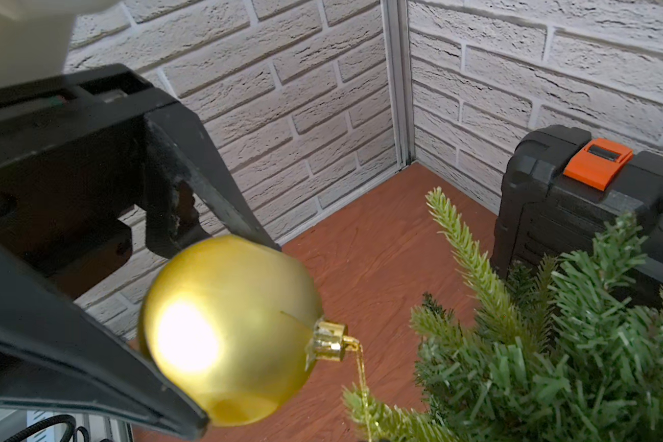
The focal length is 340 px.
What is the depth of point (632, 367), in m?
0.138
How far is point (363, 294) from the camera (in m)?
0.585
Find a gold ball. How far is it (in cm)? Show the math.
Location: (233, 308)
Opposite edges: (172, 258), (300, 387)
Size in pixels = sqrt((300 - 172)^2 + (387 - 258)^2) = 182 px
Real size ≈ 5.2 cm
Depth = focal length * real size / size in pixels = 340 * 5.2 / 182 = 9.7 cm
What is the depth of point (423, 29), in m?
0.670
